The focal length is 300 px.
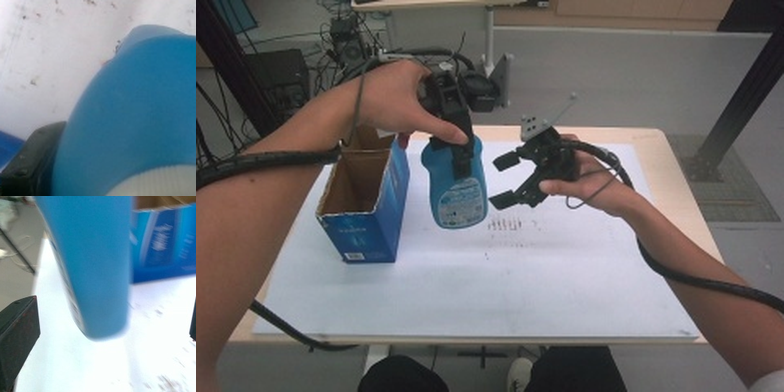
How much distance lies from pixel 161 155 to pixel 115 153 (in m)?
0.011

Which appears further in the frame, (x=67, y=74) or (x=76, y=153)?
(x=67, y=74)

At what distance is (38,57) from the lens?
1.201 ft

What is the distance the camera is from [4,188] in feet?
0.239

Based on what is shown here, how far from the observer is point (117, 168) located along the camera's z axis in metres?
0.066

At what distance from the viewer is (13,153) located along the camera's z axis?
34.4 centimetres

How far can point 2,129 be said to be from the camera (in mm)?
388

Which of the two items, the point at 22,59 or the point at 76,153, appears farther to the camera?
the point at 22,59

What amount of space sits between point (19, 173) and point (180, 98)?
0.043 m

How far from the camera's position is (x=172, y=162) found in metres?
0.063

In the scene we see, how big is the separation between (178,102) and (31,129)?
33.5 centimetres

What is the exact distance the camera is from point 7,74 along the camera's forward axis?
37.4cm

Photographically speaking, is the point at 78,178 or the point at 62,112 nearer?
the point at 78,178

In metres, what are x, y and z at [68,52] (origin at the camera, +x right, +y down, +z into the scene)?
(-0.034, -0.054, 0.362)

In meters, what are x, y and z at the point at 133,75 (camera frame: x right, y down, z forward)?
(0.009, -0.005, 0.072)

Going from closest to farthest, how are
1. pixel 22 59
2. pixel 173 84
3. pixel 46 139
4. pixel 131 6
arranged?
1. pixel 173 84
2. pixel 46 139
3. pixel 131 6
4. pixel 22 59

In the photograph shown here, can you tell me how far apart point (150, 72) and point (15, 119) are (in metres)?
0.335

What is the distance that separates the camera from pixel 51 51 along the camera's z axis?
363 millimetres

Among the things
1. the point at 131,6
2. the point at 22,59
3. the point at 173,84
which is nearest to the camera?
the point at 173,84

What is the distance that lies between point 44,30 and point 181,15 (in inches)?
6.31

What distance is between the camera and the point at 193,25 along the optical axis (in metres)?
0.343

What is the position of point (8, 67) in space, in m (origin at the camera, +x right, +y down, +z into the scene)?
(-0.107, -0.036, 0.372)
